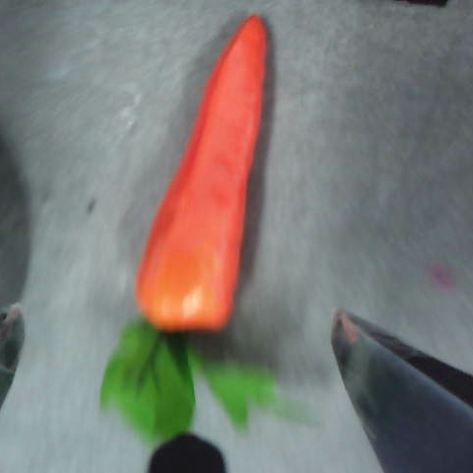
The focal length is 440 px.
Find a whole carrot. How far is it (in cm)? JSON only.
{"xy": [188, 270], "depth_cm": 17.1}
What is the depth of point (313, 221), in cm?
20.0
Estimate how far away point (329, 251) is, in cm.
19.7
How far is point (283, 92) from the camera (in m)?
0.21
